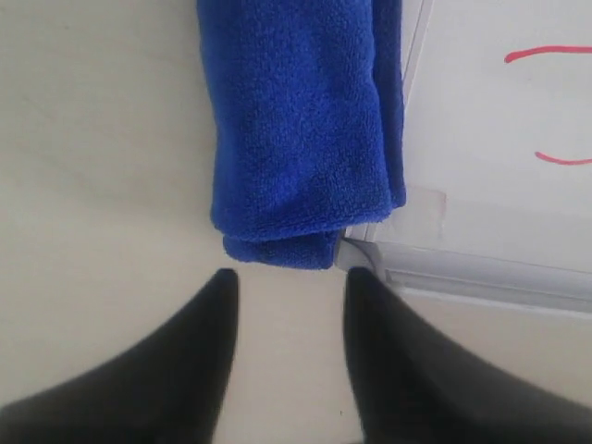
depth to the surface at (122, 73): 19 cm
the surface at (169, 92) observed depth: 19 cm
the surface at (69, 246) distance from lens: 21 cm
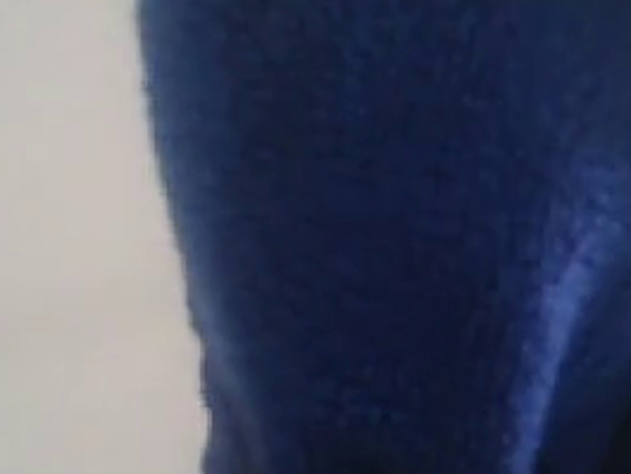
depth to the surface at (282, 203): 10 cm
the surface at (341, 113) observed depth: 10 cm
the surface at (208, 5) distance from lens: 10 cm
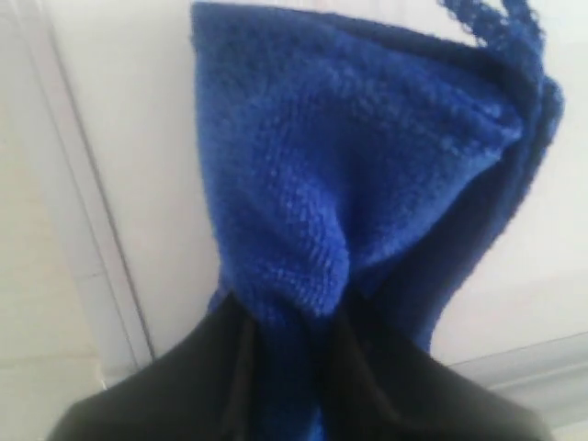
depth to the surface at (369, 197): 10 cm
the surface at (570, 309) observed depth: 15 cm
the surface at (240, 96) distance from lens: 9 cm
